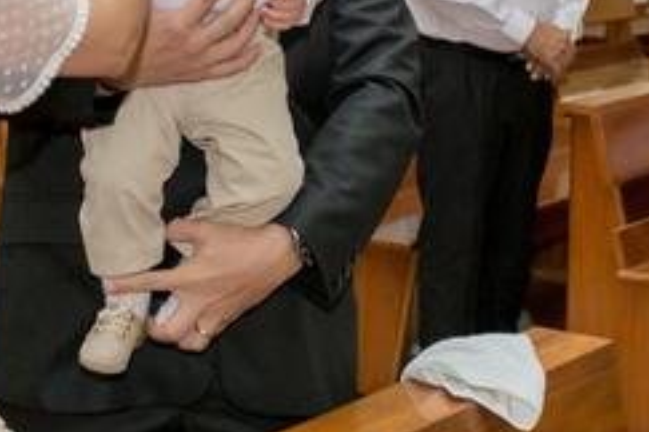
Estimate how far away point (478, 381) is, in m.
2.289
